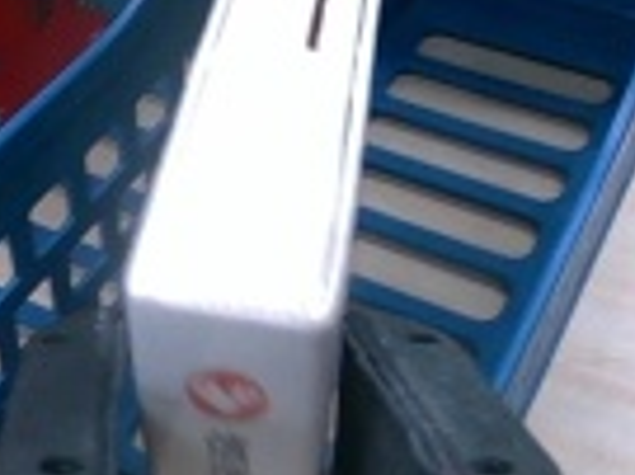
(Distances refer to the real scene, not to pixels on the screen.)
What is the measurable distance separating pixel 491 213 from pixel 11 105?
0.420 feet

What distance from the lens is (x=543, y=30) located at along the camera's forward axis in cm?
33.4

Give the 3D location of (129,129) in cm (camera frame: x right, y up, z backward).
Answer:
(-3.6, 2.1, -19.5)

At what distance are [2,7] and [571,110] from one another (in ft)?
0.533

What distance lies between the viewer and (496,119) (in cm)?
31.0

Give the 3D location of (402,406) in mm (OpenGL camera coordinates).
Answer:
(7, -14, -85)

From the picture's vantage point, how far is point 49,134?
16.7 cm

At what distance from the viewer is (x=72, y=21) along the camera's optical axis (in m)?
0.267

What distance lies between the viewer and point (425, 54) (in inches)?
12.94

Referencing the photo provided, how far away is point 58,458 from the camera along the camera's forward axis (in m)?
0.073

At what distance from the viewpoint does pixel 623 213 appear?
290 millimetres

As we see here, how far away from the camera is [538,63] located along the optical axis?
0.330m

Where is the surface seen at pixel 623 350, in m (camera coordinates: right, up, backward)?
(0.070, -0.027, -0.255)

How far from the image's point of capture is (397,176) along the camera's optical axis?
288mm
